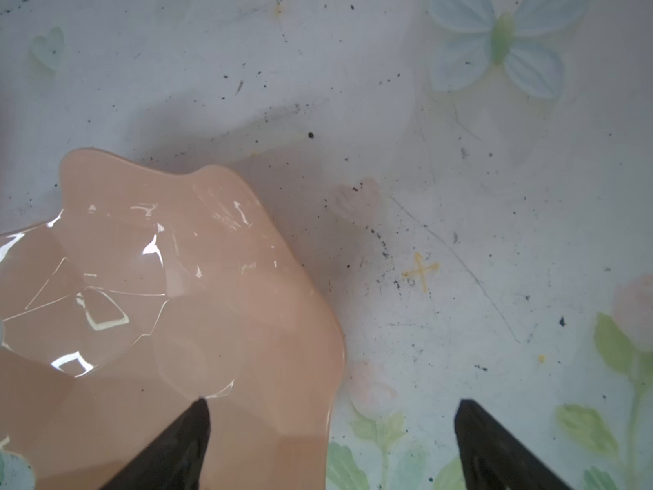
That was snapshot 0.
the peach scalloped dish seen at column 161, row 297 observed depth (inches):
8.6
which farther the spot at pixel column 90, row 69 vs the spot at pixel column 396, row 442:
spot at pixel column 90, row 69
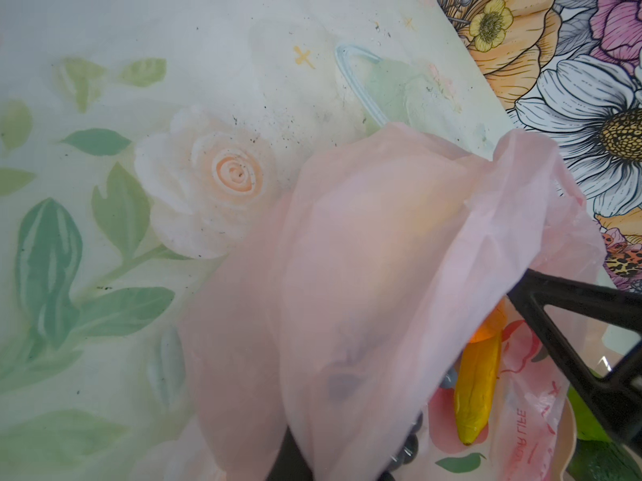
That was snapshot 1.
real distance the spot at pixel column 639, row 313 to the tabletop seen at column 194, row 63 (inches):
11.1
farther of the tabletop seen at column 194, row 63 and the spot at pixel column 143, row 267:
tabletop seen at column 194, row 63
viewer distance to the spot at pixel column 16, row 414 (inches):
4.5
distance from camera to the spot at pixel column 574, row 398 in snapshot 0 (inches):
6.8
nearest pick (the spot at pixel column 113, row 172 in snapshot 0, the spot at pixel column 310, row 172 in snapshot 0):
spot at pixel column 113, row 172 in snapshot 0
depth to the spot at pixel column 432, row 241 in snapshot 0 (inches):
7.6
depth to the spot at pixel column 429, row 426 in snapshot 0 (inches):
7.4
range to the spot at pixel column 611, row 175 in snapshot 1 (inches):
19.1
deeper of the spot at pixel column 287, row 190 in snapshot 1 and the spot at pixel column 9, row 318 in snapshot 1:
spot at pixel column 287, row 190 in snapshot 1
